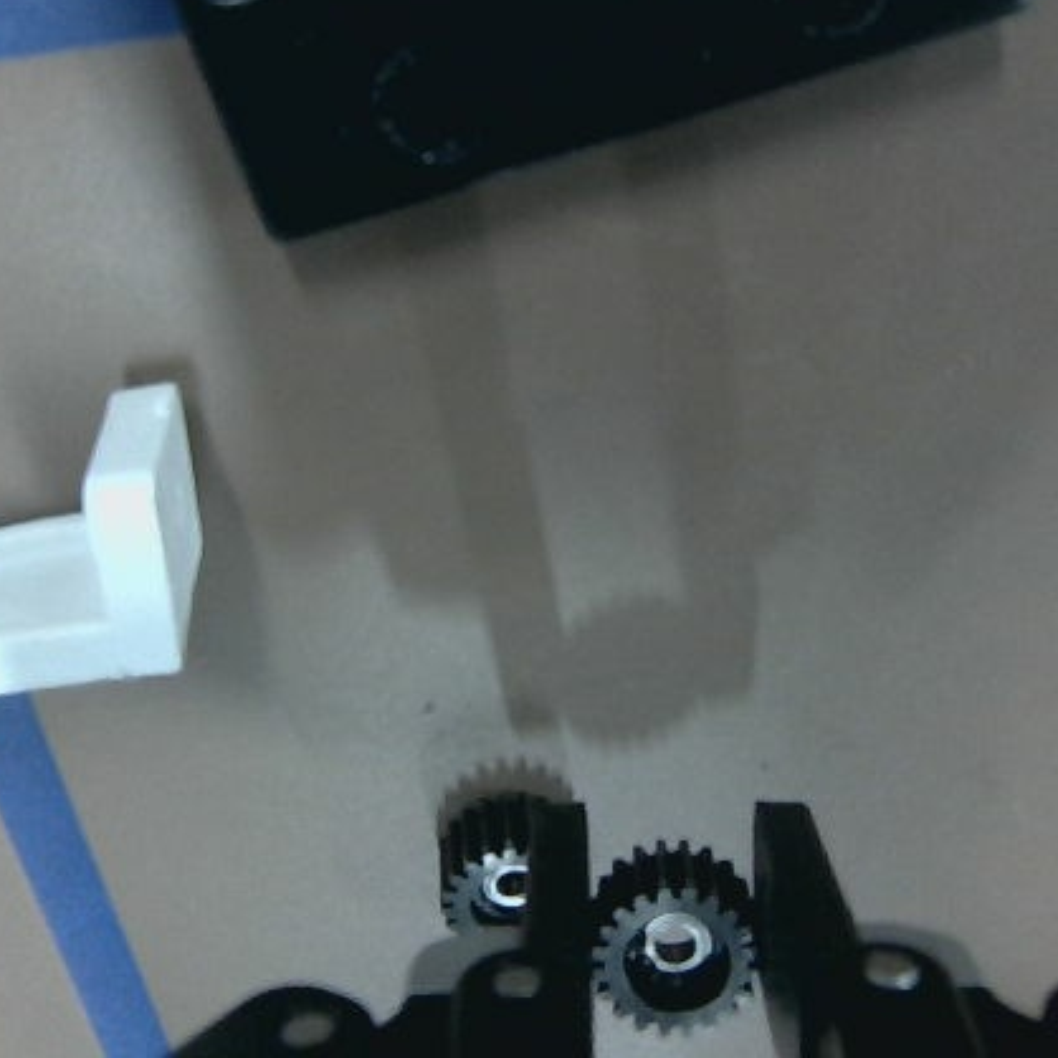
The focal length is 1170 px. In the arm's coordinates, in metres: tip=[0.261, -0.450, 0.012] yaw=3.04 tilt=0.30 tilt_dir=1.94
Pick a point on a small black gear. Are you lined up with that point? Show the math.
Small black gear: at (484, 841)
Going straight down, the gripper lands at: (669, 876)
Error right in the image ≈ -0.024 m
Error up in the image ≈ -0.001 m
Image right, in the arm's axes = (cos(yaw), sin(yaw)) = (cos(3.04), sin(3.04)) = (-0.995, 0.101)
Image up, in the arm's axes = (-sin(yaw), cos(yaw)) = (-0.101, -0.995)
Move = error right × image right + error up × image up = -0.024 × (-0.995, 0.101) + (-0.001) × (-0.101, -0.995) = (0.024, -0.001) m
New position = tip + move = (0.261, -0.450) + (0.024, -0.001) = (0.285, -0.451) m
Distance to move = √(0.024² + (-0.001)²) = 0.024 m
Lined up (within 0.02 m)? 0.024 ≥ 0.02, so no
